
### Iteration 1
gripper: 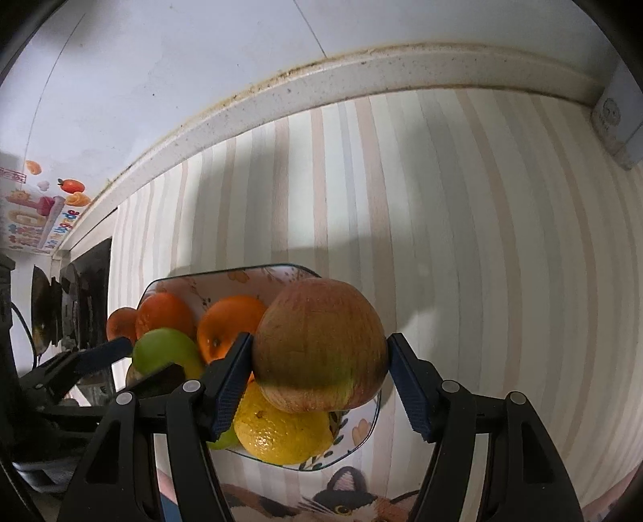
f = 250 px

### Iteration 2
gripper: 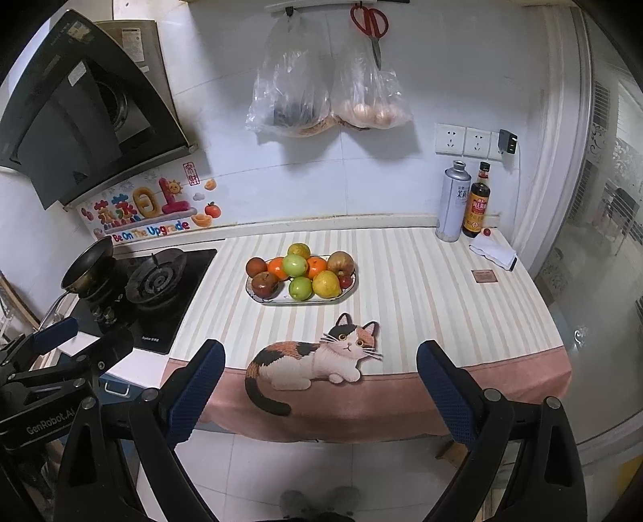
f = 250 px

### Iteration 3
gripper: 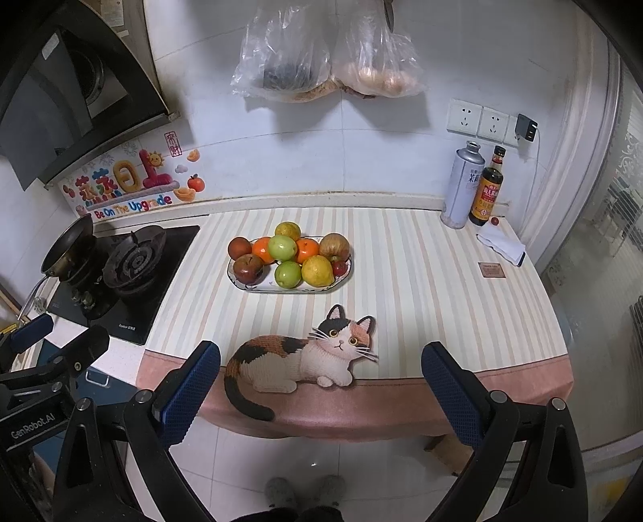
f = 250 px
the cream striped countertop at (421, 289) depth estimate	20.0 inches.
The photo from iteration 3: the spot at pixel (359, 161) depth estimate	23.6 inches.
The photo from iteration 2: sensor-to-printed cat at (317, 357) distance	19.3 inches.
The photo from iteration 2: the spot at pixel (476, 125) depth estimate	19.8 inches.
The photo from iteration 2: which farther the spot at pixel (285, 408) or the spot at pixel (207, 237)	The spot at pixel (207, 237).
